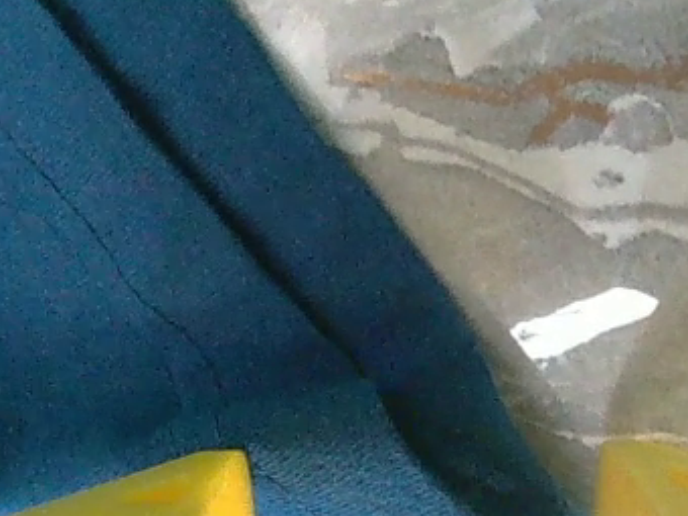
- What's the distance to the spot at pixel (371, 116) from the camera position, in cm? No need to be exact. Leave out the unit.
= 8
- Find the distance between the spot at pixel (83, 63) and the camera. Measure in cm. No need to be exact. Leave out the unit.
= 9
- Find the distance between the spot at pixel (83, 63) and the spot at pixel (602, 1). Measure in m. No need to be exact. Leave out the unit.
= 0.06
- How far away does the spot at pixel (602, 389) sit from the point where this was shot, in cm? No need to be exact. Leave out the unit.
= 9
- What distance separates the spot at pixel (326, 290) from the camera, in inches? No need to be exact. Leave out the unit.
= 4
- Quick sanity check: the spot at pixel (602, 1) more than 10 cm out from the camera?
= no
